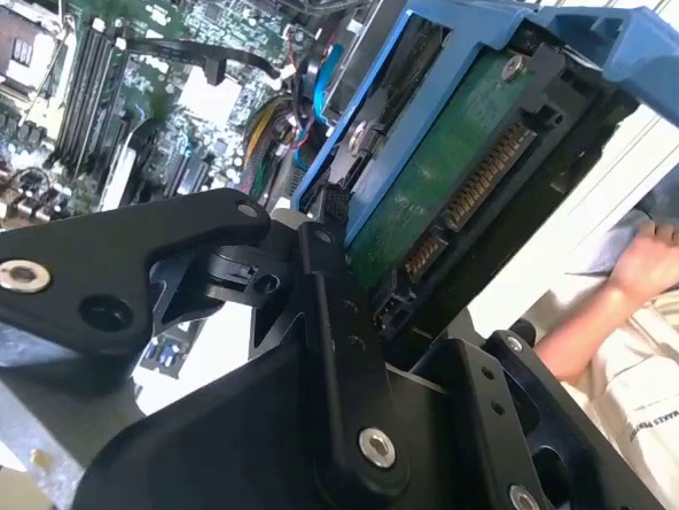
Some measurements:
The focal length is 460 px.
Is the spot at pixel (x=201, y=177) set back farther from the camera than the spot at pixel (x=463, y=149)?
Yes

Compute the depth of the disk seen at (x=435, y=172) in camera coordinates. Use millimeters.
Around 107 millimeters

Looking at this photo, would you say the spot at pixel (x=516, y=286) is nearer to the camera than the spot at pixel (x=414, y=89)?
No

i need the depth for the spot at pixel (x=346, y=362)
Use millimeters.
Around 76 millimeters

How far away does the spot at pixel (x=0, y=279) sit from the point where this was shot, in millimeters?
Around 61 millimeters

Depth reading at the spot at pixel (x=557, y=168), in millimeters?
Around 87 millimeters

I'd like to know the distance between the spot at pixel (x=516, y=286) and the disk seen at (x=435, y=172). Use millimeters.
Around 492 millimeters

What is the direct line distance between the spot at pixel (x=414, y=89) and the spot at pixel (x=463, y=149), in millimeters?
Around 46 millimeters

